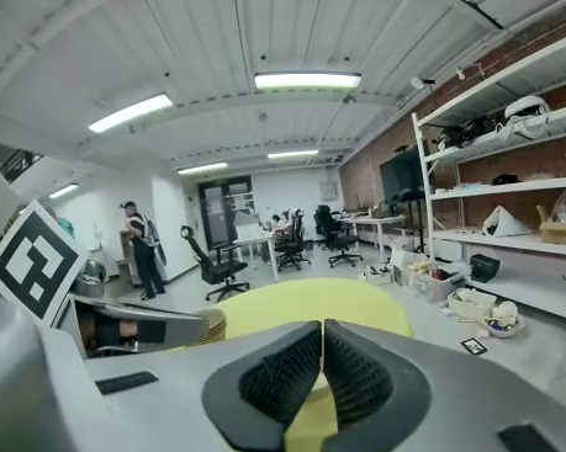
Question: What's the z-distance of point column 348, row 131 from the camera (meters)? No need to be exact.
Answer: 4.42 m, roughly.

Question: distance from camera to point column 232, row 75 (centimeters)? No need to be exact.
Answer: It's about 225 cm away.

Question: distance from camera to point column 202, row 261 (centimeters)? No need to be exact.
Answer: Roughly 252 cm.

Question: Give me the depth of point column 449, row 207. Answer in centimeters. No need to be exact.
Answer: Maybe 198 cm.

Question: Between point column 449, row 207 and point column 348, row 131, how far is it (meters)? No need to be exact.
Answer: roughly 3.39 m

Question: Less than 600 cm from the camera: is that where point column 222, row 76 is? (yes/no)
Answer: yes

